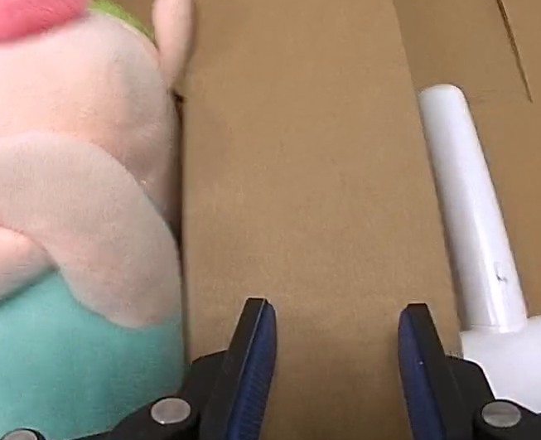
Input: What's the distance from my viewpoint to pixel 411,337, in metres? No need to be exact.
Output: 0.10 metres
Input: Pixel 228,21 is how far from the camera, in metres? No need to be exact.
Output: 0.17 metres
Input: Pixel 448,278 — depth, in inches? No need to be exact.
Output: 6 inches
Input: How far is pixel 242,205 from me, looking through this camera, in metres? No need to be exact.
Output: 0.15 metres
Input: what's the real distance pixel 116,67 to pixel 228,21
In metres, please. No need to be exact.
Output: 0.06 metres
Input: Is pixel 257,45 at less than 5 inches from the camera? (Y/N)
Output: N
